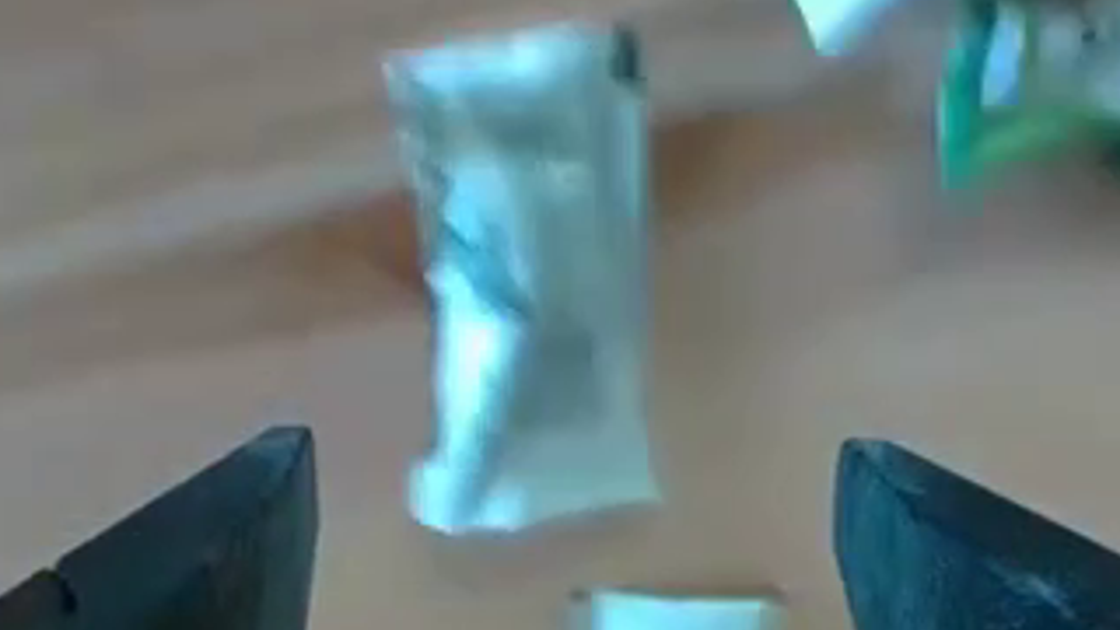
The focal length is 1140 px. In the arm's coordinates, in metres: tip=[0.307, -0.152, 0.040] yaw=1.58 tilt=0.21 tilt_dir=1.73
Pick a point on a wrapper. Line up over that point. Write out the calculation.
Wrapper: at (523, 127)
Going straight down, the gripper lands at: (520, 377)
Offset right in the image ≈ 0.001 m
Offset up in the image ≈ 0.030 m
Image right, in the arm's axes = (cos(yaw), sin(yaw)) = (cos(1.58), sin(1.58)) = (-0.009, 1.000)
Image up, in the arm's axes = (-sin(yaw), cos(yaw)) = (-1.000, -0.009)
Move = offset right · image right + offset up · image up = 0.001 · (-0.009, 1.000) + 0.030 · (-1.000, -0.009) = (-0.030, 0.001) m
Goal = tip + move = (0.307, -0.152) + (-0.030, 0.001) = (0.277, -0.151) m
Distance to move = √((-0.030)² + 0.001²) = 0.030 m
Lined up before moving (within 0.02 m)? 0.030 ≥ 0.02, so no
